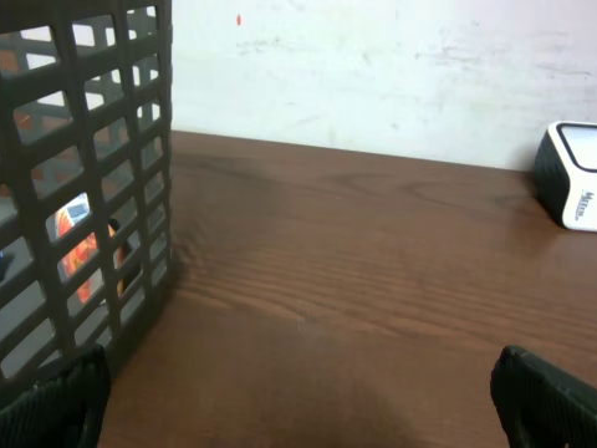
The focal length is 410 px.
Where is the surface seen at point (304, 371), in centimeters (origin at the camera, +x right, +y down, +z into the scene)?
(0.4, 10.4, 28.5)

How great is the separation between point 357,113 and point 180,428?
0.474 metres

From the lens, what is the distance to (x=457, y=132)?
1.888ft

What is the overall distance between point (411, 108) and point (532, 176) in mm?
199

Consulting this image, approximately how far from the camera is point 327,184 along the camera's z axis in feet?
1.709

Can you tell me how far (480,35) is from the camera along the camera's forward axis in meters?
0.508

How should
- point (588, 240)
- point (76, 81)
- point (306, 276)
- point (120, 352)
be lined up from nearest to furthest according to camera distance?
point (76, 81)
point (120, 352)
point (306, 276)
point (588, 240)

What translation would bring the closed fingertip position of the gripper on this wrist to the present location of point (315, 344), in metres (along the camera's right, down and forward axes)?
(0.013, 0.057, 0.210)

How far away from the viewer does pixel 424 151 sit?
1.967 ft

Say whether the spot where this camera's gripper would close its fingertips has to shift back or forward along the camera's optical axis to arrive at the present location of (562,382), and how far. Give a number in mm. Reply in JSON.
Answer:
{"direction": "back", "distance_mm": 21}

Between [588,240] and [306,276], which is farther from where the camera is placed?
[588,240]

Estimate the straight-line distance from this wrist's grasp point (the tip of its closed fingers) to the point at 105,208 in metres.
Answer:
0.150

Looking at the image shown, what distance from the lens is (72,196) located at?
176 mm

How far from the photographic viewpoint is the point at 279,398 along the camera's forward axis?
0.265 meters

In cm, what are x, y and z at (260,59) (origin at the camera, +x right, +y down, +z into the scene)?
(-5.4, -23.4, 57.2)

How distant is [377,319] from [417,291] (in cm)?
5.4

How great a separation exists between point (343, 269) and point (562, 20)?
41.5cm

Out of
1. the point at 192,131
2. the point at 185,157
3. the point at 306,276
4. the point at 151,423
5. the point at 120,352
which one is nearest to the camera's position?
the point at 151,423

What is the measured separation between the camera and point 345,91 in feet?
1.885

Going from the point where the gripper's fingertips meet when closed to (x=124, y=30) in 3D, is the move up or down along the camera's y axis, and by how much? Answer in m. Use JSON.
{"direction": "up", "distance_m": 0.122}

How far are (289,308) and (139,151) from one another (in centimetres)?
17.7

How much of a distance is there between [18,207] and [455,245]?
1.265 feet

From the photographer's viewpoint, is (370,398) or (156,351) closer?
(370,398)

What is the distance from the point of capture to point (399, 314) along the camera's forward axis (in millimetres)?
335

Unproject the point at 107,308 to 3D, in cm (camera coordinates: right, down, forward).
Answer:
(-11.0, 4.8, 23.1)

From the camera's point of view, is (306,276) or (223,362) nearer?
(223,362)

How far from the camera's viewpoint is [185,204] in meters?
0.462
